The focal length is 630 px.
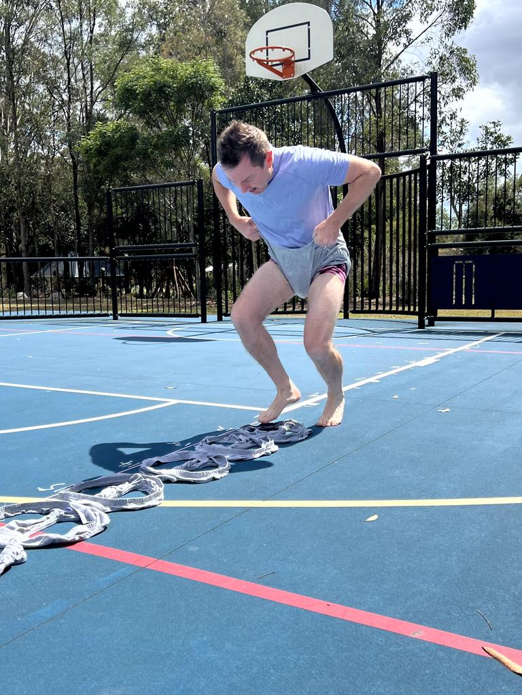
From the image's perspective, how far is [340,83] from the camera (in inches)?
967

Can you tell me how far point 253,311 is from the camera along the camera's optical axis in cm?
376

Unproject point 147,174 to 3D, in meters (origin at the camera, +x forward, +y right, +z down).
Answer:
(26.14, -4.71, -7.19)

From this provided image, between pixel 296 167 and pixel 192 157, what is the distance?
73.0 ft

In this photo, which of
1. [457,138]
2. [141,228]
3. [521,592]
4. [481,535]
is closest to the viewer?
[521,592]

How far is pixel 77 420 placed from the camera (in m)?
4.15

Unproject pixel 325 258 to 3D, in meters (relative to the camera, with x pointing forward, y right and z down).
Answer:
(3.67, 0.37, -0.52)

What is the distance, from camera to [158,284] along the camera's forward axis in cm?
1572

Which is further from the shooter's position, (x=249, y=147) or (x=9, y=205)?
(x=9, y=205)

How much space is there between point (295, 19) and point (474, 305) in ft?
19.5

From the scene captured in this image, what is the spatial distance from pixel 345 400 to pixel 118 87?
2192 centimetres

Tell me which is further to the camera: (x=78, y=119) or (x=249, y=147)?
(x=78, y=119)

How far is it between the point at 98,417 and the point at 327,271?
183 centimetres

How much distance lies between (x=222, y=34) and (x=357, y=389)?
28.5 metres

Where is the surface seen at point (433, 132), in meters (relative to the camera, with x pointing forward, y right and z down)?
(9.68, 2.64, -3.31)

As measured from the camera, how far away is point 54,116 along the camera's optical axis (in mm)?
33781

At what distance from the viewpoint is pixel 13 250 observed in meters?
45.2

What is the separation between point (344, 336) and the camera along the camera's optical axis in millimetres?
9133

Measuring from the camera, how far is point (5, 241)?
41344mm

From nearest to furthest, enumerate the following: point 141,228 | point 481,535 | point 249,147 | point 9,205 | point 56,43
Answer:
point 481,535
point 249,147
point 141,228
point 56,43
point 9,205

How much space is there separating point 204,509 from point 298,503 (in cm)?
38

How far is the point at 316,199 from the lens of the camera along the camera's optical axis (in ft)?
11.4

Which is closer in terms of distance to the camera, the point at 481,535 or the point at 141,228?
the point at 481,535
